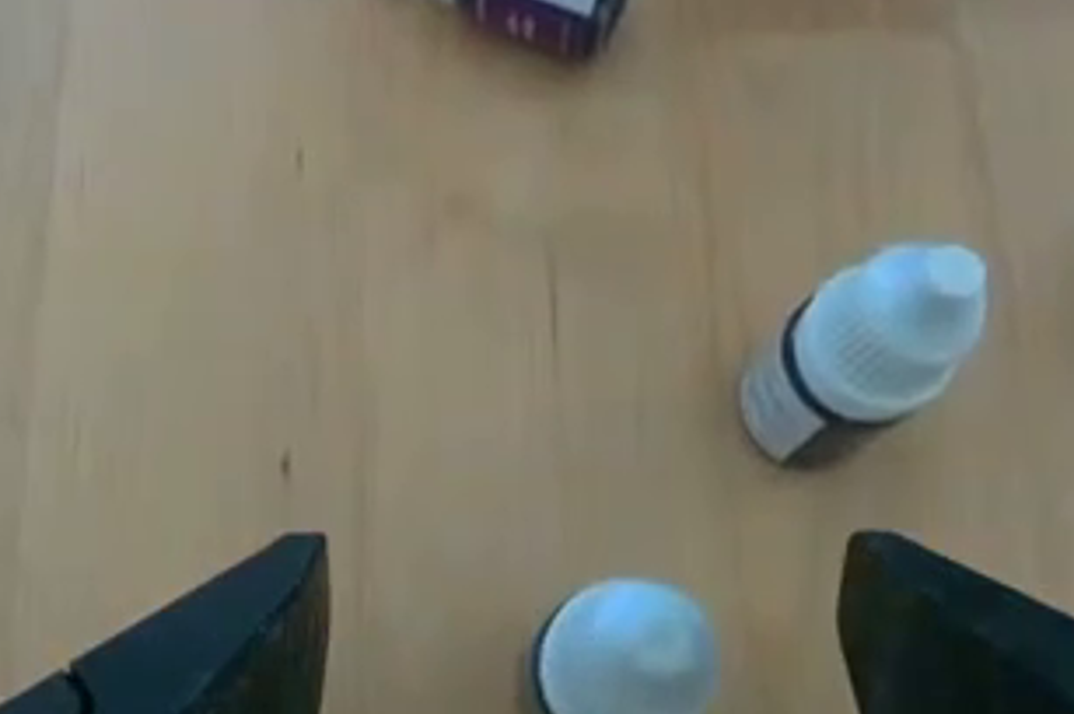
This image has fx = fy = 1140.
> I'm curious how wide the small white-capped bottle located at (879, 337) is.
18mm.
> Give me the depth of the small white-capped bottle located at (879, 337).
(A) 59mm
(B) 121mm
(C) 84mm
(B)
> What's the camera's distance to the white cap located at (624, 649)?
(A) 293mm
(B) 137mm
(B)
